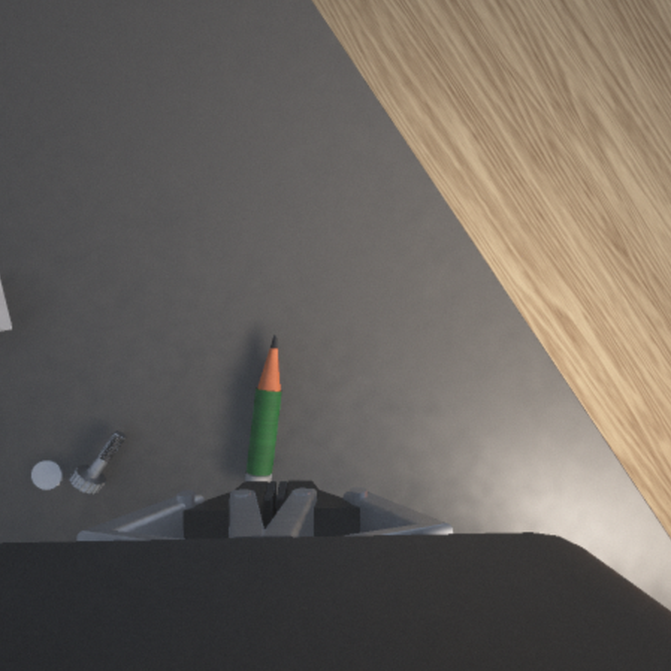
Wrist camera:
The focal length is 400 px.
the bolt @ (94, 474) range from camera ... 230 mm.
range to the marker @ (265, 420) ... 240 mm.
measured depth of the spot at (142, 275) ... 250 mm.
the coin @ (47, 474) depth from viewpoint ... 236 mm.
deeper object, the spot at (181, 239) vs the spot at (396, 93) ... The spot at (396, 93).
